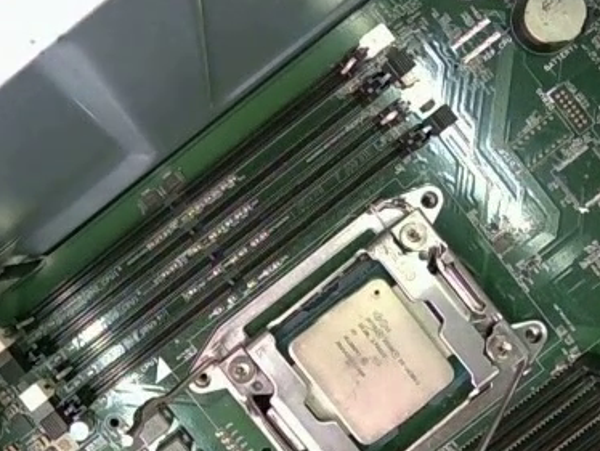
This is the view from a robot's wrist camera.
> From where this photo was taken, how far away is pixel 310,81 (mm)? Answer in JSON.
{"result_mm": 209}
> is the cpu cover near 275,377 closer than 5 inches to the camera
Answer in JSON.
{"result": false}
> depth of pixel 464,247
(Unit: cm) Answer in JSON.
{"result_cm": 21.6}
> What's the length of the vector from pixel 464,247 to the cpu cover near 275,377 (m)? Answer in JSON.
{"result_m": 0.075}
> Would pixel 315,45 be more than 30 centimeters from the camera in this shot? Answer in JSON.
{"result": false}
